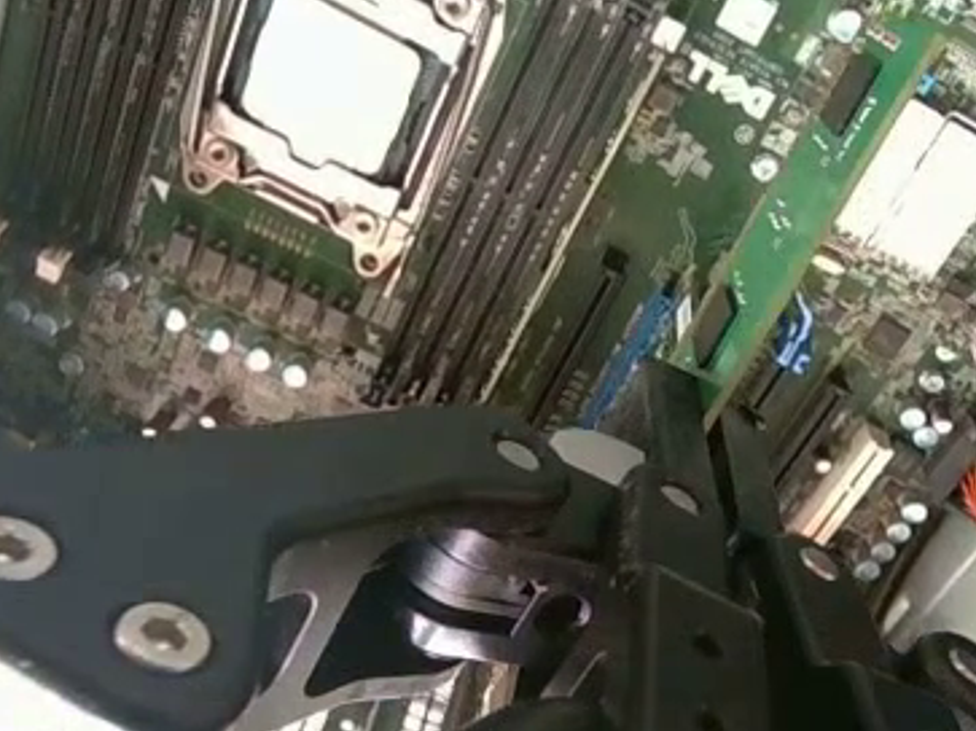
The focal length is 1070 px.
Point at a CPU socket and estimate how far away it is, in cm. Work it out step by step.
Location: (350, 49)
Opposite edges: (206, 39), (467, 125)
Size in the image = sqrt((467 - 206)^2 + (125 - 39)^2) = 275 px
Actual size ≈ 7.6 cm
Distance = focal length * actual size / size in the image = 1070 * 7.6 / 275 = 29.6 cm
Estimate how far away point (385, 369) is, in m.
0.35
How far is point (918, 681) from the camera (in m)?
0.12
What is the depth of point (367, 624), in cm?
10.9
